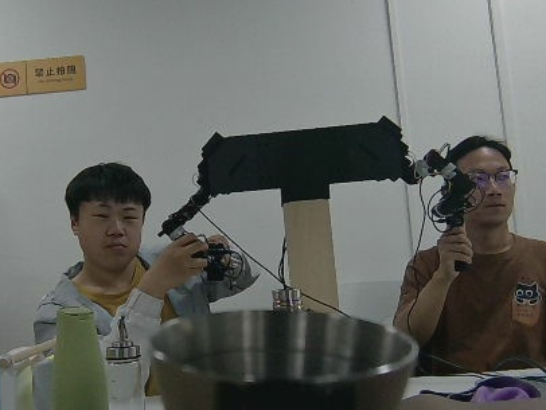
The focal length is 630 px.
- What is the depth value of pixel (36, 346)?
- About 3 feet
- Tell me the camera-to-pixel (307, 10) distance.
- About 9 feet
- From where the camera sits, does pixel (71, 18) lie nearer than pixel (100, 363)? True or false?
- False
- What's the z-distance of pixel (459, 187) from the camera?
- About 4 feet
